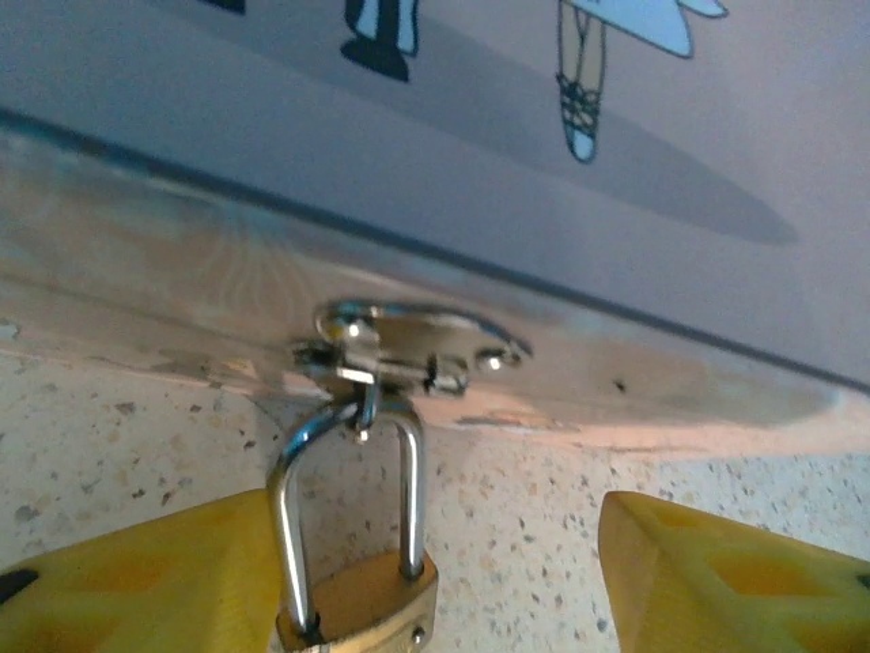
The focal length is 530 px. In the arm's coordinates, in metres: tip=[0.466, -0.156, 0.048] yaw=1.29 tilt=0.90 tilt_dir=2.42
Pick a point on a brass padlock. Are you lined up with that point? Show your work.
Brass padlock: at (356, 606)
Where the gripper would land if lowered vertically: (373, 514)
Offset right in the image ~ -0.011 m
Offset up in the image ~ -0.015 m
Image right, in the arm's axes = (cos(yaw), sin(yaw)) = (cos(1.29), sin(1.29)) = (0.277, 0.961)
Image up, in the arm's axes = (-sin(yaw), cos(yaw)) = (-0.961, 0.277)
Move = offset right * image right + offset up * image up = -0.011 * (0.277, 0.961) + (-0.015) * (-0.961, 0.277) = (0.011, -0.015) m
Target = tip + move = (0.466, -0.156) + (0.011, -0.015) = (0.477, -0.171) m
Length of the move = sqrt(0.011**2 + (-0.015)**2) = 0.019 m
Lined up (within 0.02 m)? 0.019 < 0.02, so yes
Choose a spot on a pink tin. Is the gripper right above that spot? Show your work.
Pink tin: at (570, 177)
Where the gripper would land if lowered vertically: (373, 514)
Offset right in the image ~ -0.012 m (measured parallel to the ground, though from here the point appears right of the landing spot)
Offset up in the image ~ 0.036 m
Image right, in the arm's axes = (cos(yaw), sin(yaw)) = (cos(1.29), sin(1.29)) = (0.277, 0.961)
Image up, in the arm's axes = (-sin(yaw), cos(yaw)) = (-0.961, 0.277)
Move = offset right * image right + offset up * image up = -0.012 * (0.277, 0.961) + 0.036 * (-0.961, 0.277) = (-0.038, -0.002) m
Target = tip + move = (0.466, -0.156) + (-0.038, -0.002) = (0.428, -0.158) m
Length of the move = sqrt((-0.038)**2 + (-0.002)**2) = 0.038 m
Lined up (within 0.02 m)? 0.038 >= 0.02, so no
